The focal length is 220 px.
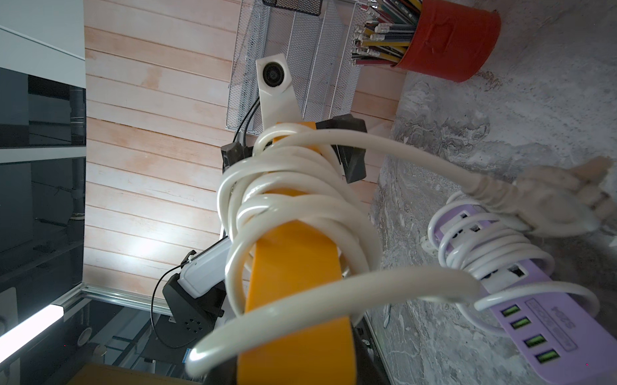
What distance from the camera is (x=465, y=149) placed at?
1.138ft

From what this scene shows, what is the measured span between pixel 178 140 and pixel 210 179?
0.150 m

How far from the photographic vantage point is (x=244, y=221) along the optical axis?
0.096 meters

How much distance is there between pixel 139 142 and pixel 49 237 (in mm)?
2294

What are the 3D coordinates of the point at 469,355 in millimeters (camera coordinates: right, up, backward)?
(192, -182, -279)

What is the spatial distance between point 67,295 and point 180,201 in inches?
18.89

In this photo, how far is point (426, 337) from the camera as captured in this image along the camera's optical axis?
355mm

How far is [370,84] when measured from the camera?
0.653 meters

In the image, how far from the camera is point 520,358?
8.97 inches

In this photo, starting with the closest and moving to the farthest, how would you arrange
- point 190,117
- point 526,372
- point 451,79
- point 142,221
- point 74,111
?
1. point 526,372
2. point 451,79
3. point 190,117
4. point 142,221
5. point 74,111

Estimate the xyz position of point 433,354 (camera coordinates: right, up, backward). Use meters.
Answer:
(0.180, -0.219, -0.335)

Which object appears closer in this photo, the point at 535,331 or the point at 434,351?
the point at 535,331

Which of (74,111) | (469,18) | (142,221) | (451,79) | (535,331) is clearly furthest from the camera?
(74,111)

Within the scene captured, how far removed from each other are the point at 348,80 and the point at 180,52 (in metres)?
0.492

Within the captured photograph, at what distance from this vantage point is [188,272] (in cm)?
36.5

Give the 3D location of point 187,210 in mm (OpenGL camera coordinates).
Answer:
(-412, -57, -735)

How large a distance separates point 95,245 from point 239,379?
3.368 ft

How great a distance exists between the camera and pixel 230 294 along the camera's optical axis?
90mm

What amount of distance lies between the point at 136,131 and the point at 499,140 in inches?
34.78

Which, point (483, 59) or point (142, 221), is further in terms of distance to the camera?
point (142, 221)

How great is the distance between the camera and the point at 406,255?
0.448 metres

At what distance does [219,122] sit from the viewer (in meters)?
0.677

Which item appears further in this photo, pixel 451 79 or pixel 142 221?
pixel 142 221
